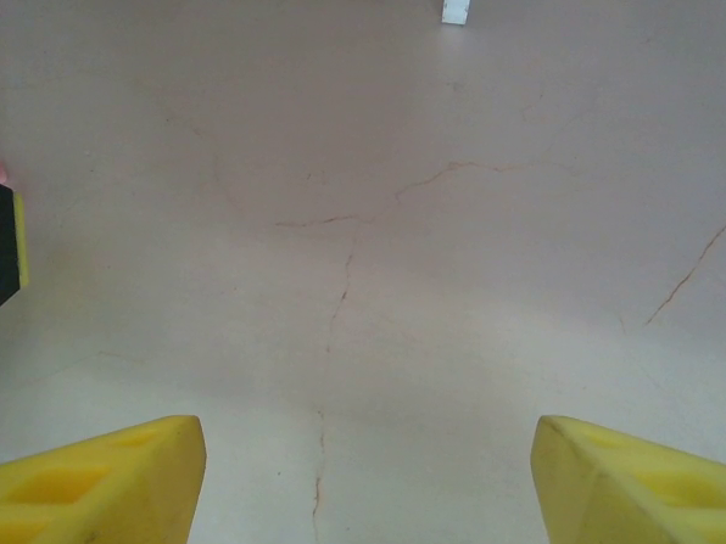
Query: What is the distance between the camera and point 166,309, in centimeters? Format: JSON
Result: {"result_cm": 20.1}
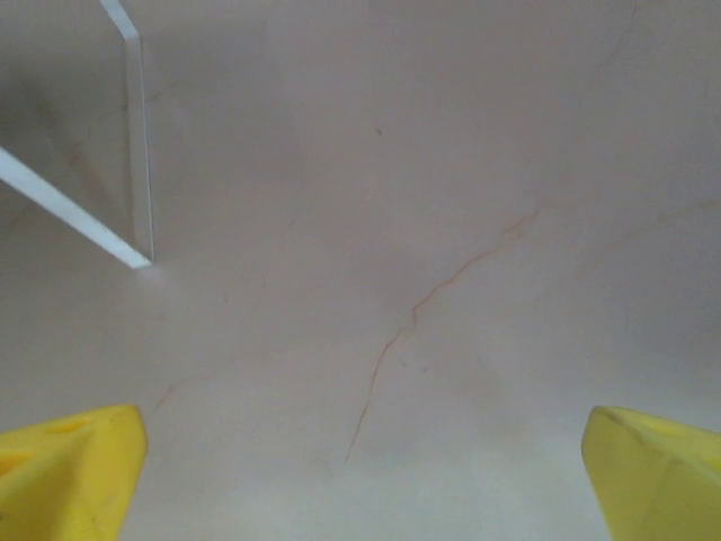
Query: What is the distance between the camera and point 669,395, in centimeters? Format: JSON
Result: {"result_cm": 22.4}
